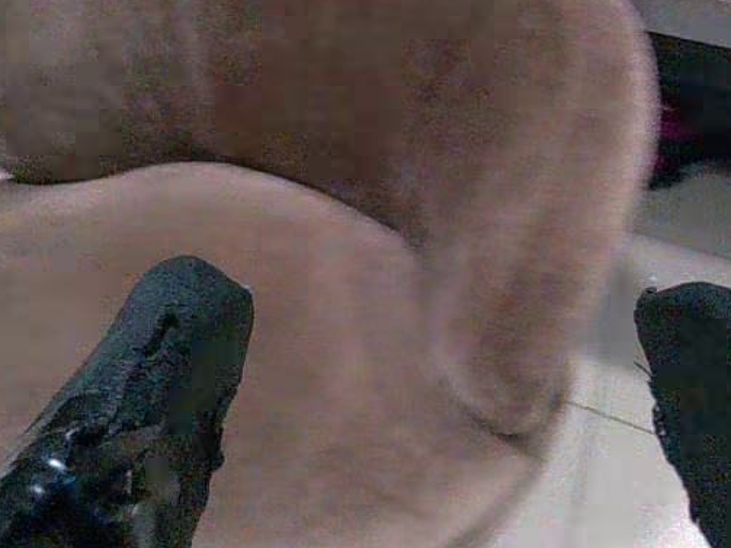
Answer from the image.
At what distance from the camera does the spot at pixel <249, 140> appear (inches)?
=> 32.0 in.
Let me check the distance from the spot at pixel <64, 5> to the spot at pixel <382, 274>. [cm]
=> That's roughly 49.7 cm.
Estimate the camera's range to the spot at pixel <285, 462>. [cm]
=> Maybe 50.9 cm.
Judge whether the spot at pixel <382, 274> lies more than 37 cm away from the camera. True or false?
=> True.
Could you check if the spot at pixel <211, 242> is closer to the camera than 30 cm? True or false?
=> False.
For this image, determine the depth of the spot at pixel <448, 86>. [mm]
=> I'd say 614 mm.
